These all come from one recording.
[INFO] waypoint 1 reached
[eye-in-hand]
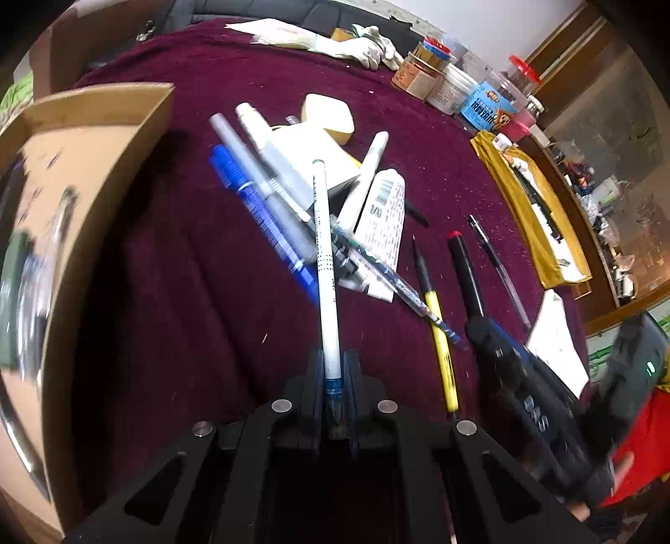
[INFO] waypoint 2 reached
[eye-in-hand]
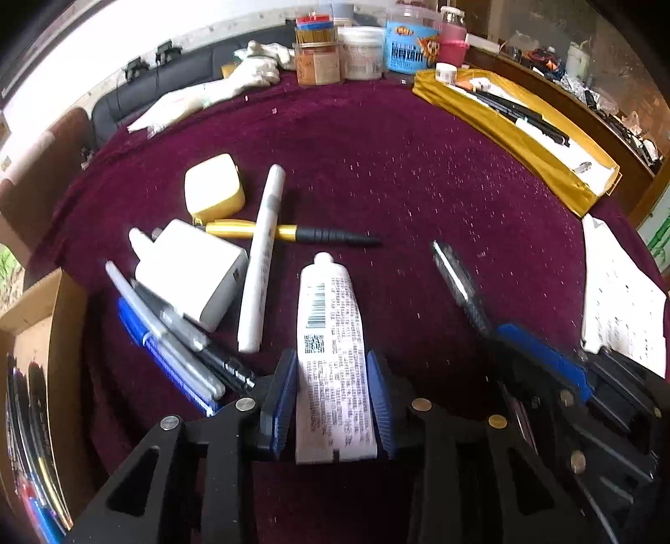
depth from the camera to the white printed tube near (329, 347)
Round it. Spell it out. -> Eleven centimetres.
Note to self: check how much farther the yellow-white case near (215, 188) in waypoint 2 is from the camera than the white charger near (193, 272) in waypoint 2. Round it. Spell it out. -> Five centimetres.
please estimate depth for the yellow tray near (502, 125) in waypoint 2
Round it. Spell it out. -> Twenty-one centimetres.
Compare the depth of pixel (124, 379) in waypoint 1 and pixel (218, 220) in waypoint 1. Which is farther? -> Pixel (218, 220) in waypoint 1.
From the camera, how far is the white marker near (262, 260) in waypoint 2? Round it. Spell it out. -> Fourteen centimetres.
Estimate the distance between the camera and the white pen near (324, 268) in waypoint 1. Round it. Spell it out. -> Thirteen centimetres.
